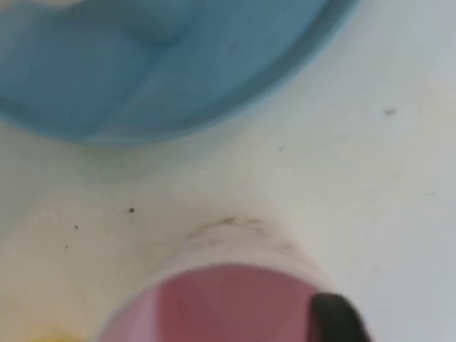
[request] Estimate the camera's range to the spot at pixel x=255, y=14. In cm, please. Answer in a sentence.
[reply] In this image, the depth of the spot at pixel x=255, y=14 is roughly 23.0 centimetres.
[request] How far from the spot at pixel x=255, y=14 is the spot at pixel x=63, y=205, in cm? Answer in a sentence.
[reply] The spot at pixel x=255, y=14 lies at a distance from the spot at pixel x=63, y=205 of about 10.5 centimetres.
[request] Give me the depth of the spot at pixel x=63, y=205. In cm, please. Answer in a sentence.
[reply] The distance between the lens and the spot at pixel x=63, y=205 is 24.7 centimetres.
